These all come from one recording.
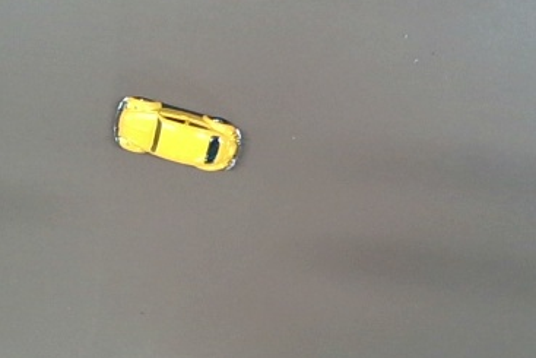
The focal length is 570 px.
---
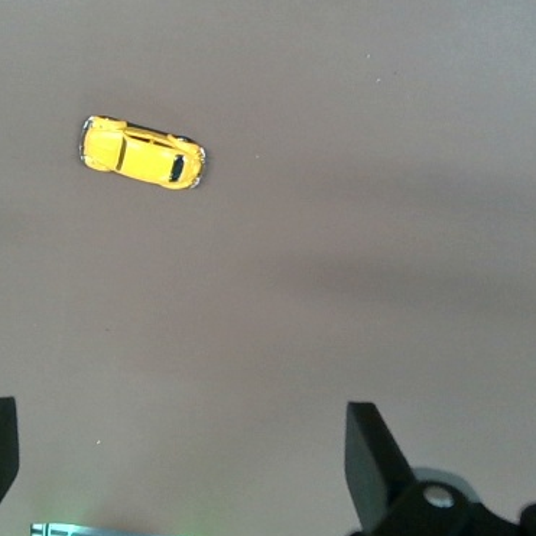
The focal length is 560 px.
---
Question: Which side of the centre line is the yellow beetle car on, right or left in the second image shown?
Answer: left

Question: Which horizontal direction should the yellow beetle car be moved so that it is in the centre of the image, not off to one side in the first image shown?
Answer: right

